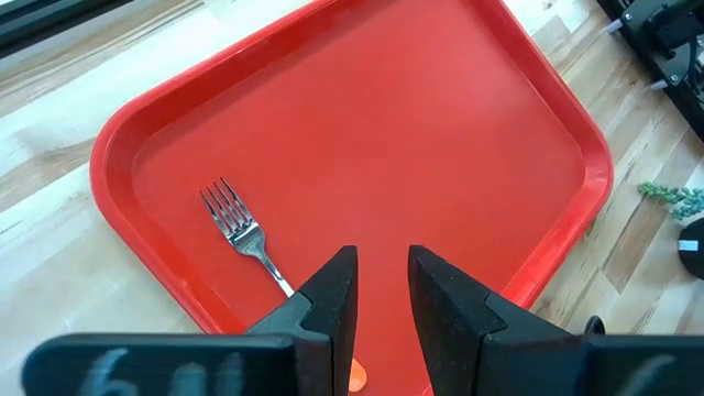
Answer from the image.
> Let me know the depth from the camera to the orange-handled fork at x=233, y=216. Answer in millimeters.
284 millimeters
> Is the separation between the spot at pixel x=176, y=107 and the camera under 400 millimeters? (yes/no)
yes
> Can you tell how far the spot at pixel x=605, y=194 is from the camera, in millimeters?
404 millimeters
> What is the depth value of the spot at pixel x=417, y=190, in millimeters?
349 millimeters
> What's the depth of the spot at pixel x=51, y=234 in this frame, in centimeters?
24.6 centimeters
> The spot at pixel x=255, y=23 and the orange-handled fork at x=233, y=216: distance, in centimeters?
18.0 centimeters
